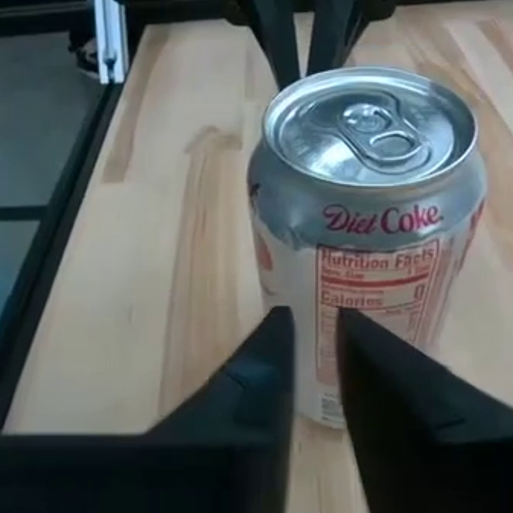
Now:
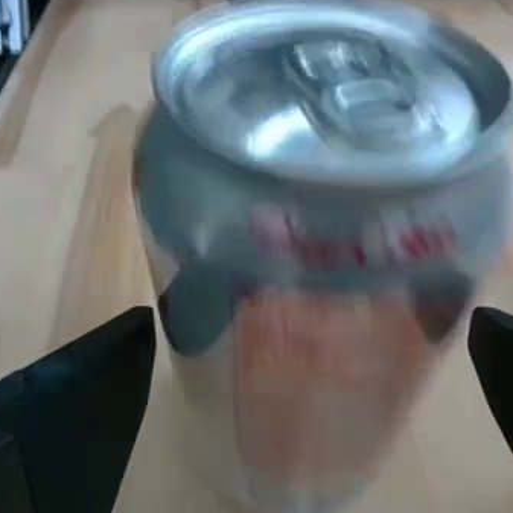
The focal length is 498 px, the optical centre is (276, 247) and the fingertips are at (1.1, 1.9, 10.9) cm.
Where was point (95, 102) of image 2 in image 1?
[186, 124]
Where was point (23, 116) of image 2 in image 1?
[131, 138]
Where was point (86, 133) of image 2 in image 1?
[181, 150]
